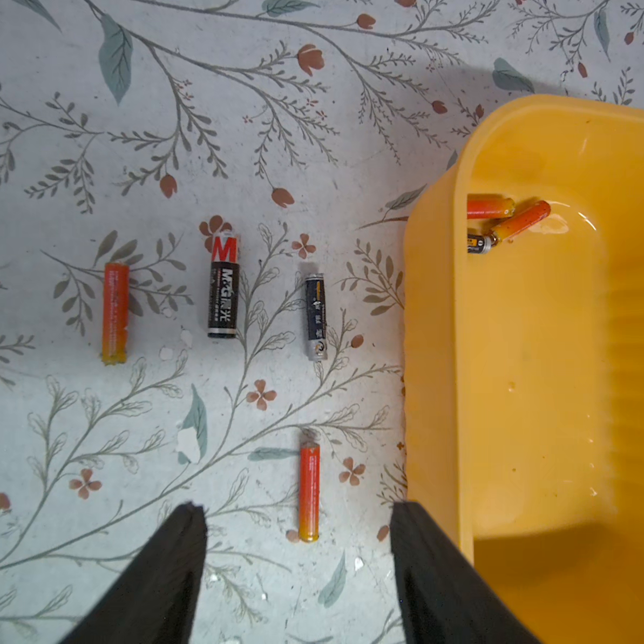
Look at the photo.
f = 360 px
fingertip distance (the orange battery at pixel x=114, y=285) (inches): 5.1
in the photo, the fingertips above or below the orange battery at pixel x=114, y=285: below
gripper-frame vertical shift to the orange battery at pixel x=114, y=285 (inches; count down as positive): -1.0
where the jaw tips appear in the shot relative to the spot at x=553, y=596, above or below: above
